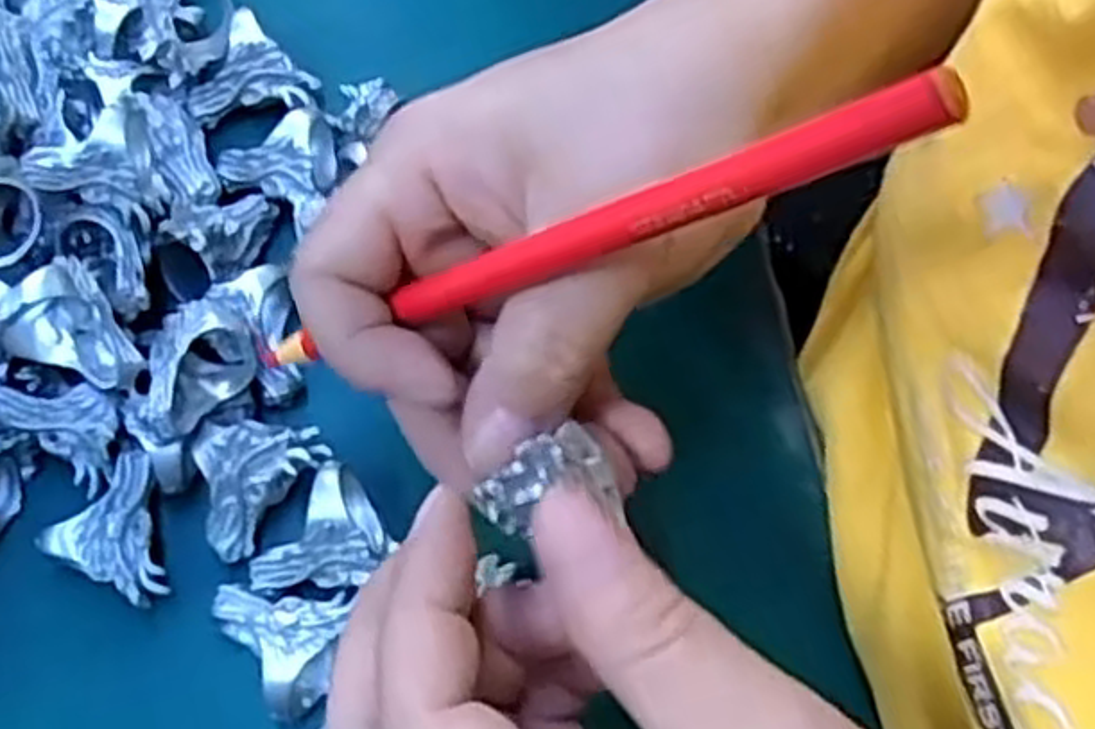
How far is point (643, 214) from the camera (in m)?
0.219
